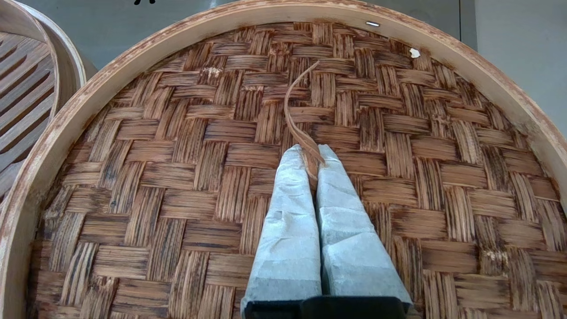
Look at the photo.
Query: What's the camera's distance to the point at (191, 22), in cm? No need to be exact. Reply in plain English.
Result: Looks like 18 cm.
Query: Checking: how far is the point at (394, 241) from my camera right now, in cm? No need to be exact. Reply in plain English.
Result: 13 cm, roughly.
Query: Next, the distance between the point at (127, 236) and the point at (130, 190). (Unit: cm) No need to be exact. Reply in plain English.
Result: roughly 2 cm
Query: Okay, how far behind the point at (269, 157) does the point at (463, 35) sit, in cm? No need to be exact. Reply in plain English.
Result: Approximately 26 cm.
